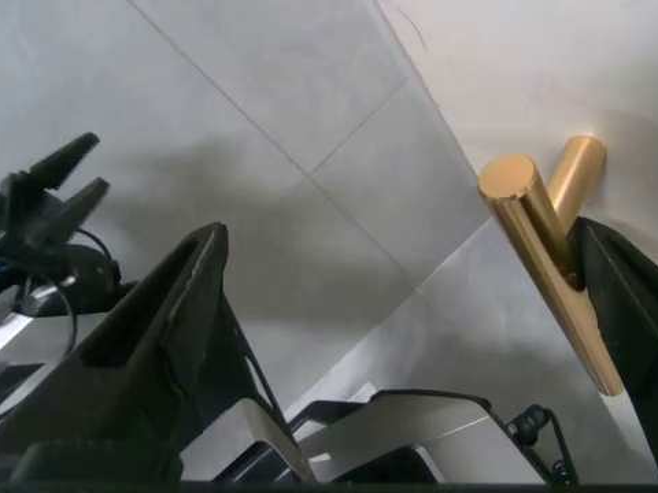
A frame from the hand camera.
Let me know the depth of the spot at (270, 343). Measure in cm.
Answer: 86.1 centimetres.
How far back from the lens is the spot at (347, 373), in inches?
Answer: 37.7 inches.
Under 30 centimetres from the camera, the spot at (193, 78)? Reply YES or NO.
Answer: NO.
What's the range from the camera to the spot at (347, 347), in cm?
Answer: 94.2 centimetres.
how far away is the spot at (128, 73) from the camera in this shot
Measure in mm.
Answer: 519 millimetres.
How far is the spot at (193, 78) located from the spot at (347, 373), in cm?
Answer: 65.7 centimetres.
